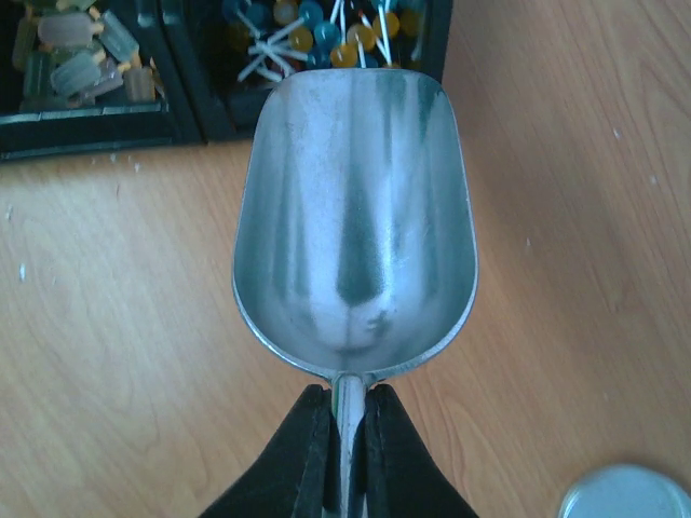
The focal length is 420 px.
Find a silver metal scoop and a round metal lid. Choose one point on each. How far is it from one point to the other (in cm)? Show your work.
Silver metal scoop: at (356, 264), depth: about 11.8 cm
Round metal lid: at (618, 491), depth: about 25.9 cm
Gap across the image: about 21.9 cm
Depth gap = 25.9 - 11.8 = 14.1 cm
Distance = sqrt(gap across the image^2 + depth gap^2) = sqrt(21.9^2 + 14.1^2) = 26.0 cm
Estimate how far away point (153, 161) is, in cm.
25.0
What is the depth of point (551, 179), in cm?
25.2
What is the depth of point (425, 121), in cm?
12.9
